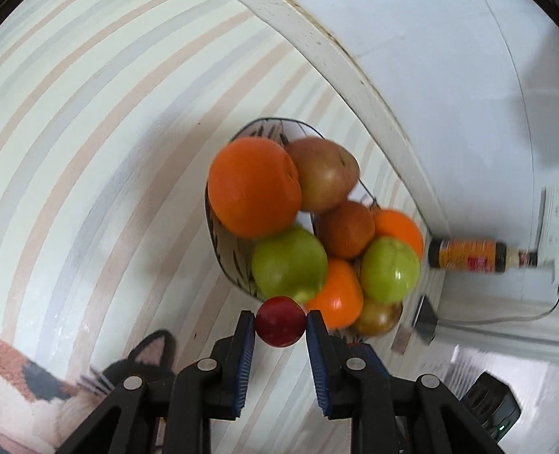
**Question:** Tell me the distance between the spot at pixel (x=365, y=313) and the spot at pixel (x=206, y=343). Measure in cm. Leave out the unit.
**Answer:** 15.6

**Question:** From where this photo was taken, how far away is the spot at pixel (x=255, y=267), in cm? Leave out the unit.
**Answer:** 16.6

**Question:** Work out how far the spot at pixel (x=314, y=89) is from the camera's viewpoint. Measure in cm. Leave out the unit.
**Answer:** 26.4

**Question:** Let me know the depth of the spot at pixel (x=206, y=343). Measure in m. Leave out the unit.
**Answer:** 0.177

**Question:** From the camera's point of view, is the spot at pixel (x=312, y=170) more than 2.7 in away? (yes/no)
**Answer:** Yes

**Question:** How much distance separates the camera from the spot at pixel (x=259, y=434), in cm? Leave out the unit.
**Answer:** 19.8

